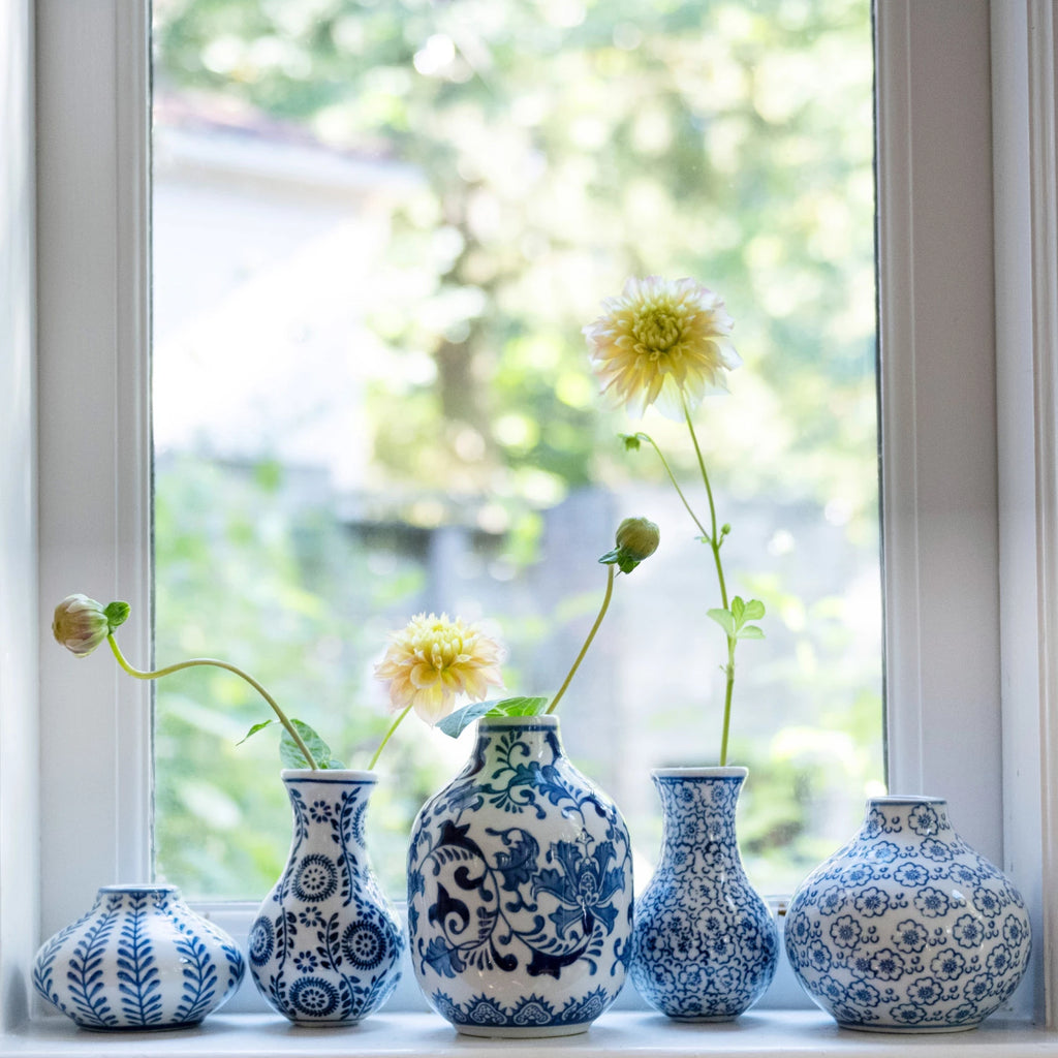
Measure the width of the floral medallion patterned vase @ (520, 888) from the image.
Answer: 9.8 cm.
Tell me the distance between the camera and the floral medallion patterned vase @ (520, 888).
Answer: 91.5 cm.
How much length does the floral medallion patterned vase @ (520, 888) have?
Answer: 13.8 cm.
